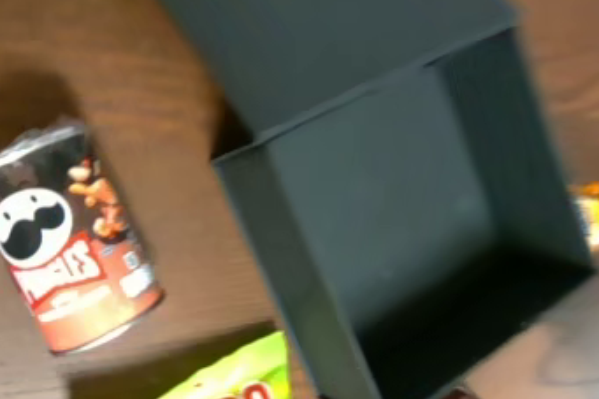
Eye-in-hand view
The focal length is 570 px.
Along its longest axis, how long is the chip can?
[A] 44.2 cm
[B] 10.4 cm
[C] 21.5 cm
[B]
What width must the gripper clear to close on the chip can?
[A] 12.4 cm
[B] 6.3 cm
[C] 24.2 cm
[B]
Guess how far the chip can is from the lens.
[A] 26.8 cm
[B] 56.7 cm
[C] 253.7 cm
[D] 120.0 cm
[A]
